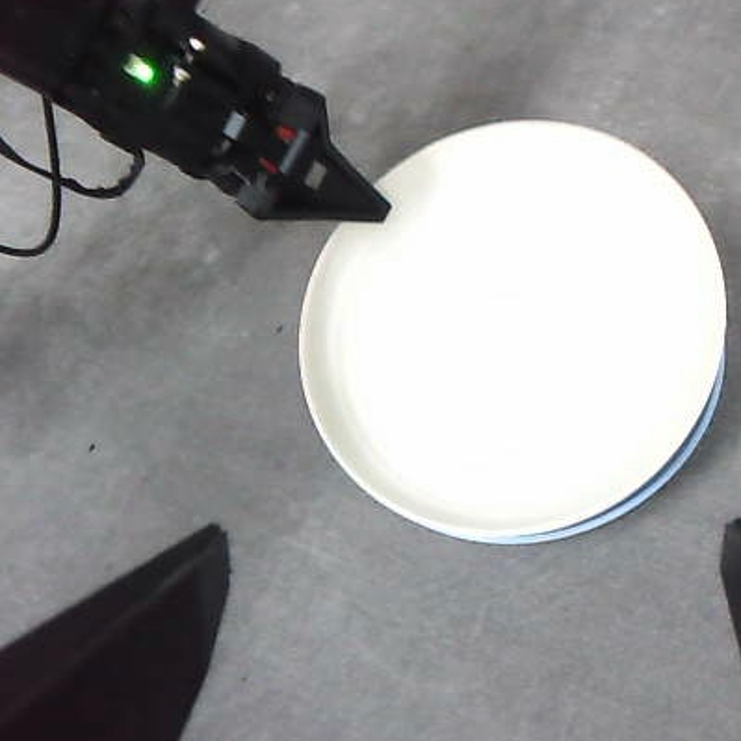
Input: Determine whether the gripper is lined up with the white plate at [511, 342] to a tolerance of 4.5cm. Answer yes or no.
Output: No
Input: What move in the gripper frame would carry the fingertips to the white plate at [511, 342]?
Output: Right by 1.8cm, down by 7.5cm and forward by 28.3cm
